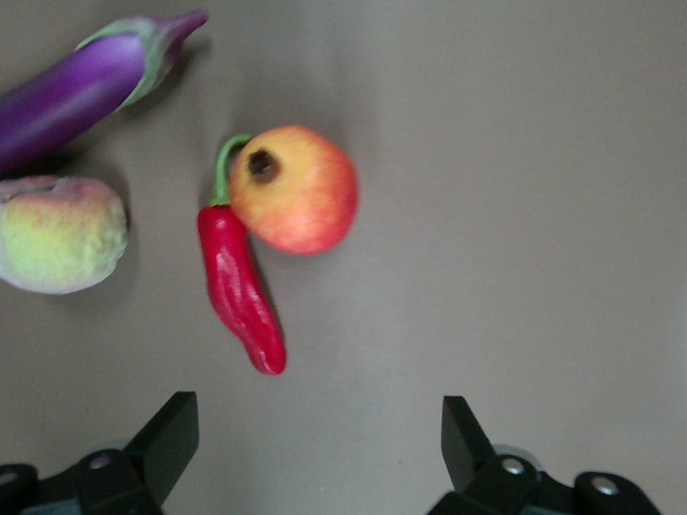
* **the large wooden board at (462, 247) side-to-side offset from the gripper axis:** Large wooden board not visible.
* **chili pepper position in the image:** (242, 291)
* **pomegranate pixel:** (292, 188)
* **eggplant pixel:** (87, 91)
* **can see the peach:** Yes.
